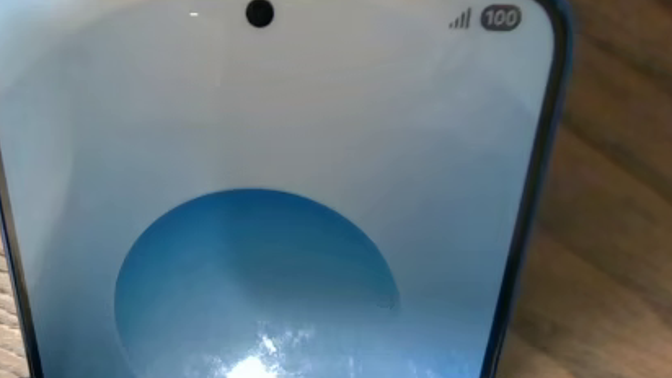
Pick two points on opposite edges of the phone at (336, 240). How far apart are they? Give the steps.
Actual size ≈ 7.4 cm
Edge pixels: (4, 237), (524, 243)
Size in pixels = √((524 - 4)² + (243 - 237)²) = 520 px
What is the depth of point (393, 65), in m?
0.065
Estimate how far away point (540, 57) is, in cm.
6.4
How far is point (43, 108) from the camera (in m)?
0.069
